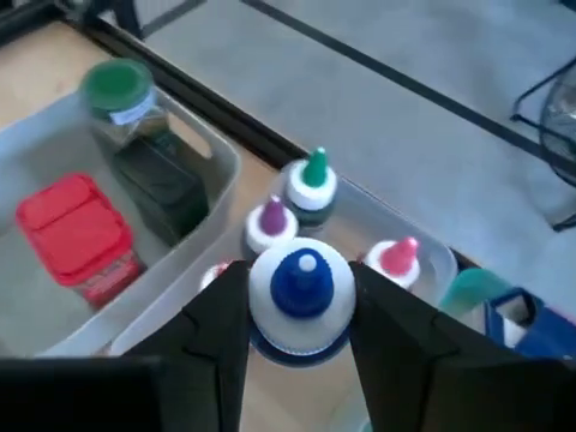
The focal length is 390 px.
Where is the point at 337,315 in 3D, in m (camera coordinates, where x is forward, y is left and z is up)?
(0.091, -0.011, -0.023)

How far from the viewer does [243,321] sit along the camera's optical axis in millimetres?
83

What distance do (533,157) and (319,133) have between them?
816mm

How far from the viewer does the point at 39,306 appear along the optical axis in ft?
0.874

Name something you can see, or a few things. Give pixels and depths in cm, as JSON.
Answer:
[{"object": "blue-capped bottle", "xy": [300, 298], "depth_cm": 8.9}]

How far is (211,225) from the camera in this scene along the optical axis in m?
0.254

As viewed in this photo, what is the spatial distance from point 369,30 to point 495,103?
0.658 m

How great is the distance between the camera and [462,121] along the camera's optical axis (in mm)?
1594

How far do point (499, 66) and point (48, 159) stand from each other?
200.0cm

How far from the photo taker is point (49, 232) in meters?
0.208

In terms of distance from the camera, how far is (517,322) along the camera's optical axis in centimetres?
17.9

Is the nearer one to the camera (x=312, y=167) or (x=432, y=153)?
(x=312, y=167)

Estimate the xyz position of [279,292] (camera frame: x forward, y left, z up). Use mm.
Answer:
(90, 2, -18)

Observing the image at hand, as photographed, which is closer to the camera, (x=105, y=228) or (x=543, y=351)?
(x=543, y=351)

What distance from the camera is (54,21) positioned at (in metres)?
0.417

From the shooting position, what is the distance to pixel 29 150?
263 millimetres

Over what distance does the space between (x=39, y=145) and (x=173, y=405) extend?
28.9cm

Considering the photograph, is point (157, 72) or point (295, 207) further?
point (157, 72)
